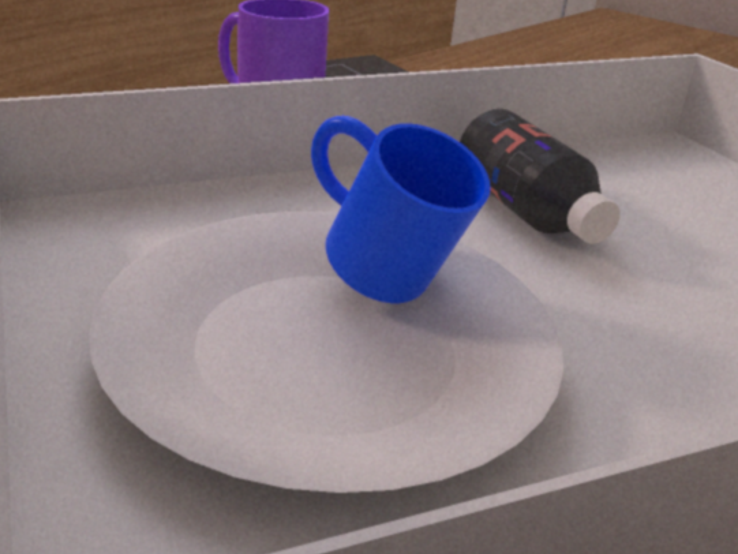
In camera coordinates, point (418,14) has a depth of 53.1 inches.
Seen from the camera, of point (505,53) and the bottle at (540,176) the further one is point (505,53).
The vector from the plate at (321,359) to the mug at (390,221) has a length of 3.1 inches.
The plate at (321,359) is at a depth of 16.0 inches.
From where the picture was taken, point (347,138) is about 24.2 inches away.
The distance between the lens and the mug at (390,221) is 15.9 inches.
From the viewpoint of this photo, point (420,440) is 14.0 inches away.
